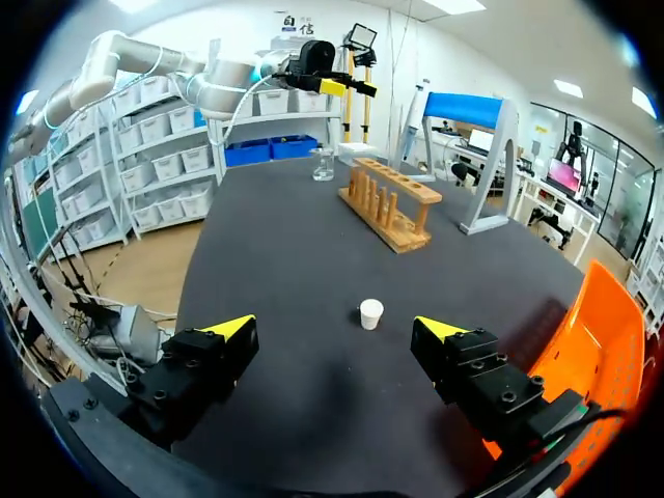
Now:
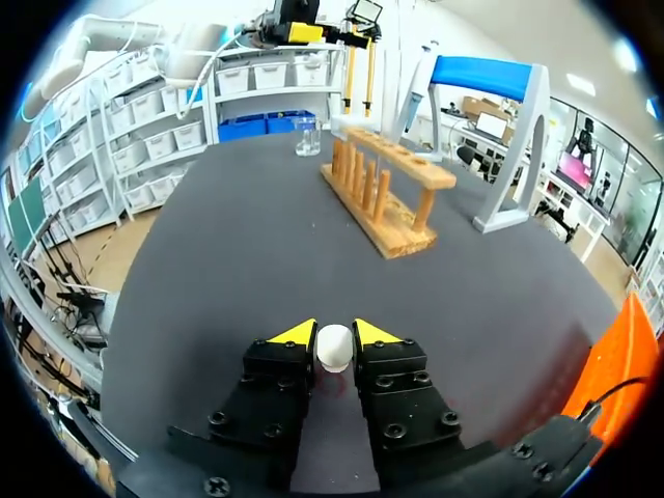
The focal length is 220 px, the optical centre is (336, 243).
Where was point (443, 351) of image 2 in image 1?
[441, 307]
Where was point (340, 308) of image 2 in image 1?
[370, 284]
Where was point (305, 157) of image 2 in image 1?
[321, 182]
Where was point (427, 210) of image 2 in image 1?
[423, 218]
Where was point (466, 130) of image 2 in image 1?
[459, 147]
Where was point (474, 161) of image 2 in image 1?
[468, 176]
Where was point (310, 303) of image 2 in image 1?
[350, 282]
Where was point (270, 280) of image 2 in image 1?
[318, 270]
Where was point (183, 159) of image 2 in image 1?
[190, 181]
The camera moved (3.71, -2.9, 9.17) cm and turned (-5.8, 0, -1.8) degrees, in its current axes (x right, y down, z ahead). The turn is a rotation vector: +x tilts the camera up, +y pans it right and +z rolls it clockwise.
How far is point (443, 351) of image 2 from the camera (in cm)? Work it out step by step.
Match in image 1: (441, 307)
Lens distortion: too large to triangulate
Estimated depth: about 14.1 cm
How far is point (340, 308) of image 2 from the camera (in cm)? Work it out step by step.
Match in image 1: (370, 284)
Lens distortion: small
With the camera's turn undone = (370, 284) rotated by (5.8, 0, 1.8) degrees = (369, 262)
Parallax in y = 262 - 308 = -46 px
Pixels from centre = 262 - 243 = 19 px
Depth = (focal length * move down - pixels from centre * move ahead) / parallax = (220 * (-2.9) - 19 * 9.17) / (-46) = (-638 - 174.23) / (-46) = -812.23 / (-46) = 17.7 cm
